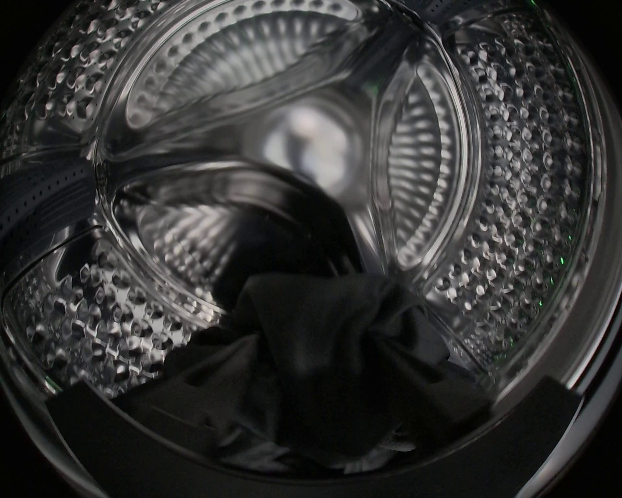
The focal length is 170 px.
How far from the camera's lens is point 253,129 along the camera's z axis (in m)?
0.111

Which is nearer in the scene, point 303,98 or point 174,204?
point 303,98

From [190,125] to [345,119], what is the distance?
13.1 centimetres

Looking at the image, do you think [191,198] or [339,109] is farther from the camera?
[191,198]

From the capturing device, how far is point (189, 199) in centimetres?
13.0

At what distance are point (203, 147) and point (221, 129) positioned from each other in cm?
2.2

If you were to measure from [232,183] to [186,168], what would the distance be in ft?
0.154

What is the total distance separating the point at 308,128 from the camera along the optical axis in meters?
0.116

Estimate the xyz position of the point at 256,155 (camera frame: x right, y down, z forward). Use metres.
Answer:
(-0.045, -0.075, 0.122)

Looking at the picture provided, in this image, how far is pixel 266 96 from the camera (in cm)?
9.8

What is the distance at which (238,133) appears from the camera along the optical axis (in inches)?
4.40

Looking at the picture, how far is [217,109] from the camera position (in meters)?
0.101

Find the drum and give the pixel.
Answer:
(519, 161)

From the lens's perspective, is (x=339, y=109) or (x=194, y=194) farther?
(x=194, y=194)

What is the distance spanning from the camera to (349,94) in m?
0.104

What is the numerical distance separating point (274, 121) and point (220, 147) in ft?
0.162

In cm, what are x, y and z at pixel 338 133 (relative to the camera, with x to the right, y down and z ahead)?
(2.2, -9.5, 12.1)
